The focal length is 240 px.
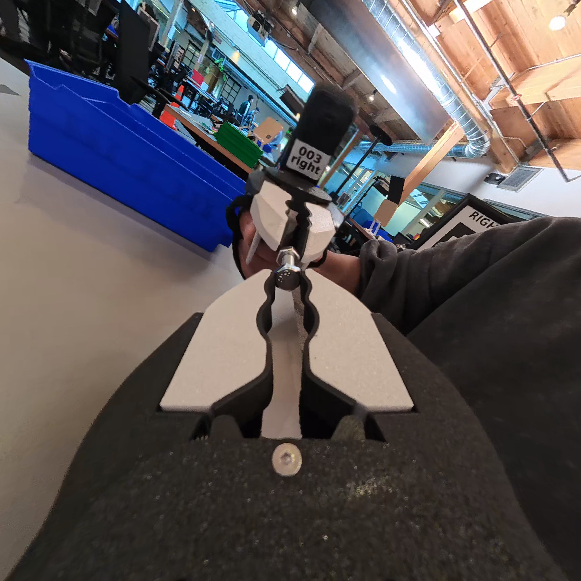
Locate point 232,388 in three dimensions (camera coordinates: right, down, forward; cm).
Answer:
(-1.6, 2.7, 6.7)

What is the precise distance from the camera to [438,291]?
41.5 centimetres

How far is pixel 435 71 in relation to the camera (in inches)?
116.40

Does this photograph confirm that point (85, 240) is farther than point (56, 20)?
No

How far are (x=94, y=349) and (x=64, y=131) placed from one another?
308 millimetres

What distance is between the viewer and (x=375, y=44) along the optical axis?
10.516 feet

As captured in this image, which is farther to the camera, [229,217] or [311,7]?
[311,7]

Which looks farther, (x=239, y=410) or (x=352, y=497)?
(x=239, y=410)

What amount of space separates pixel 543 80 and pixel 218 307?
448.0cm

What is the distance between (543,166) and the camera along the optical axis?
3.470 metres

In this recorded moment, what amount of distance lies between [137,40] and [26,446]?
2517mm

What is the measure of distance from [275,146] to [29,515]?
143.29 inches

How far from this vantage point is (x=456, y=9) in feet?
8.433

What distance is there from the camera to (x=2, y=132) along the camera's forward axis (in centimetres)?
32.3

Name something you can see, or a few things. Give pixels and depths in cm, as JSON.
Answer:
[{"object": "dark sleeve", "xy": [456, 267], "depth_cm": 40.4}, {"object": "bolt", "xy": [287, 276], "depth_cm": 12.9}]

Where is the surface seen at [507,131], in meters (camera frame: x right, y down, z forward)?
(3.219, -2.359, 3.609)

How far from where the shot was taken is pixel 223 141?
60.86 inches

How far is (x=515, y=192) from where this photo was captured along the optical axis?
363.8cm
